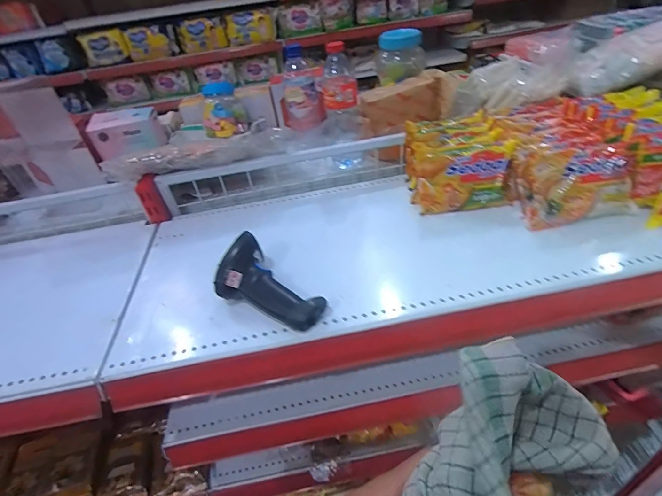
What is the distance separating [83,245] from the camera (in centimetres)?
66.2

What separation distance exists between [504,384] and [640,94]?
0.685 meters

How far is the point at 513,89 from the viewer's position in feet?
2.178

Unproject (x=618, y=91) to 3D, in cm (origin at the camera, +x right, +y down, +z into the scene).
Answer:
(51.1, -27.9, 64.1)

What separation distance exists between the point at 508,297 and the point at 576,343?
9.46 inches

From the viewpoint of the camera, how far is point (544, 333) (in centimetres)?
59.6

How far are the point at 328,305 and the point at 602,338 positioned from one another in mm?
462

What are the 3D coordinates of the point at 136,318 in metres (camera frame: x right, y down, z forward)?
(-0.270, 0.097, 0.499)

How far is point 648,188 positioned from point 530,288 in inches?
10.09

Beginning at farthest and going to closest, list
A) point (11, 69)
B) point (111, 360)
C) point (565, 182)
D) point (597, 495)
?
point (11, 69), point (597, 495), point (565, 182), point (111, 360)

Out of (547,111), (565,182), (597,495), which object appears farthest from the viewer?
(597,495)

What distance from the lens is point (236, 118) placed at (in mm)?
821

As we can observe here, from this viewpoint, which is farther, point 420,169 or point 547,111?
point 547,111

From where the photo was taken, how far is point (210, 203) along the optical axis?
718 mm

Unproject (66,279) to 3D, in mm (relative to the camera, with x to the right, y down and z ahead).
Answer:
(-443, 53, 602)

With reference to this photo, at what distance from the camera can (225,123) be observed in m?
0.790

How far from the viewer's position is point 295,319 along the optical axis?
425 mm

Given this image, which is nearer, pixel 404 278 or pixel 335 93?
pixel 404 278

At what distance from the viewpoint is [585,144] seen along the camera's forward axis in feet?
1.739

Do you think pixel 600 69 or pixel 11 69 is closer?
pixel 600 69

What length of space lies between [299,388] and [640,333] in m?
0.557

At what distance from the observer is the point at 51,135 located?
755 mm

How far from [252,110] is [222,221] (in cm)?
32.9
